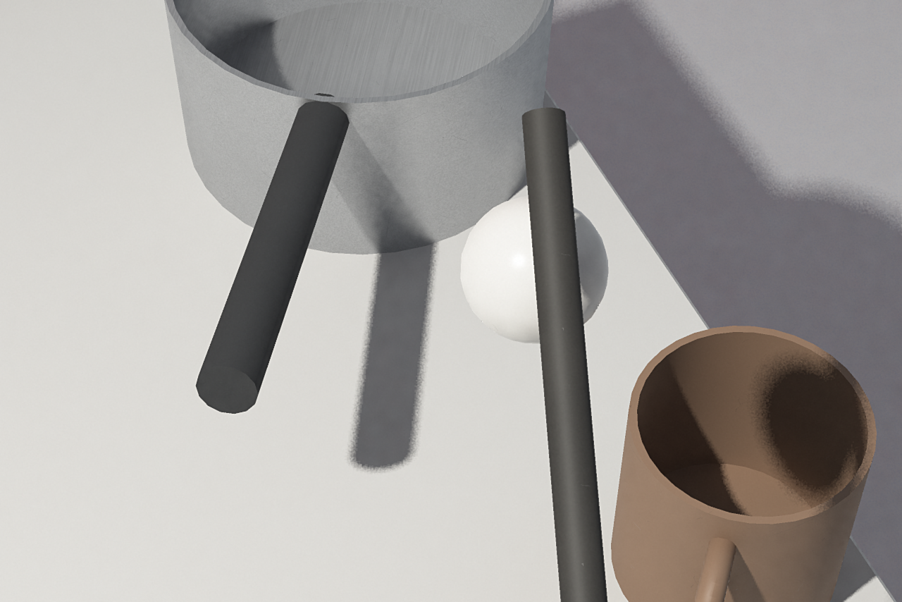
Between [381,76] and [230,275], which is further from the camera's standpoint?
[381,76]

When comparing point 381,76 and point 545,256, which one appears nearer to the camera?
point 545,256

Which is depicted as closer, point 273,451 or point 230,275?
point 273,451

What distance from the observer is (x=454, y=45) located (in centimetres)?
97.4

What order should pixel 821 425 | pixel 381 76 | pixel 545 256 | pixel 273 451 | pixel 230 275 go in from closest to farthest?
pixel 545 256, pixel 821 425, pixel 273 451, pixel 230 275, pixel 381 76

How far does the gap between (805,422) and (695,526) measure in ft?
0.29

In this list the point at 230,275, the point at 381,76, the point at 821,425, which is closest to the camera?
the point at 821,425

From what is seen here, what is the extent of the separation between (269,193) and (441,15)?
0.24 meters

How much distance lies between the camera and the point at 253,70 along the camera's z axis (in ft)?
3.15

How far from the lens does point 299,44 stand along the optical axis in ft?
3.19

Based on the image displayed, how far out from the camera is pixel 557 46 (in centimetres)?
208.6

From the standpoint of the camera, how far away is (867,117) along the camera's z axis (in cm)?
202.4

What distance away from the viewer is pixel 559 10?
83.53 inches

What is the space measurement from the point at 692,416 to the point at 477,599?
4.32 inches

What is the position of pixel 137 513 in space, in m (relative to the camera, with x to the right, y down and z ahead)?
(-0.124, 0.084, 0.802)

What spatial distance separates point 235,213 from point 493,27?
162 millimetres

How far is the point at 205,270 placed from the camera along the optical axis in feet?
2.90

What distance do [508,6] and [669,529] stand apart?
0.32 m

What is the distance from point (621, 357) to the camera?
2.811 feet

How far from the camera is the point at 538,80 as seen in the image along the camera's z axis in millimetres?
884

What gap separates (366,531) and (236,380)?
0.421 ft

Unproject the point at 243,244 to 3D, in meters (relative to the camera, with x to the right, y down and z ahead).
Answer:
(-0.092, -0.025, 0.895)

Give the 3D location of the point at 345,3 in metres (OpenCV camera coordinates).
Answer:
(-0.052, -0.146, 0.993)
